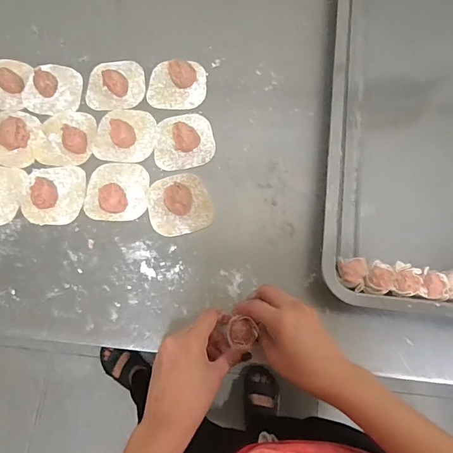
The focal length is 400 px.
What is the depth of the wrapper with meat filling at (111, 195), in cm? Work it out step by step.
Edge pixels: (86, 191), (148, 191)
Physical size ~ 7.8 cm
Size in the image = 148 - 86 = 62 px
Distance = focal length * physical size / size in the image = 400 * 7.8 / 62 = 50.3 cm
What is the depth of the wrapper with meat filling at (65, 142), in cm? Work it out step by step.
Edge pixels: (37, 138), (94, 138)
Physical size ~ 7.4 cm
Size in the image = 94 - 37 = 57 px
Distance = focal length * physical size / size in the image = 400 * 7.4 / 57 = 51.9 cm
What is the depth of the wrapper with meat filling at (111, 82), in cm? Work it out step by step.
Edge pixels: (87, 86), (146, 86)
Physical size ~ 8.0 cm
Size in the image = 146 - 87 = 59 px
Distance = focal length * physical size / size in the image = 400 * 8.0 / 59 = 54.2 cm
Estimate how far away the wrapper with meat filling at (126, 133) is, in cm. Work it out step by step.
Edge pixels: (94, 138), (156, 138)
Physical size ~ 8.1 cm
Size in the image = 156 - 94 = 62 px
Distance = focal length * physical size / size in the image = 400 * 8.1 / 62 = 52.3 cm
